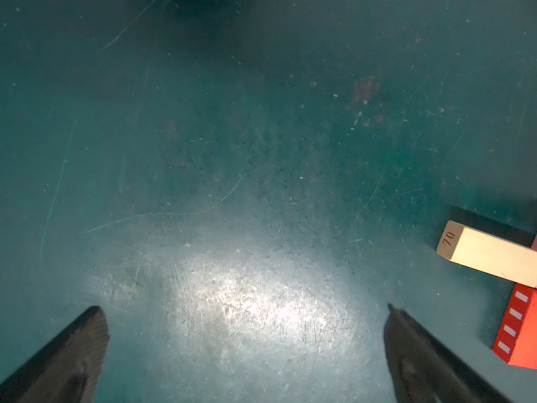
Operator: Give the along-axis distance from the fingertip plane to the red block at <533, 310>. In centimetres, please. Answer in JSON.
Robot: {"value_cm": 7.8}
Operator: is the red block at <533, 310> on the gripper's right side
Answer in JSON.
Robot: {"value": true}
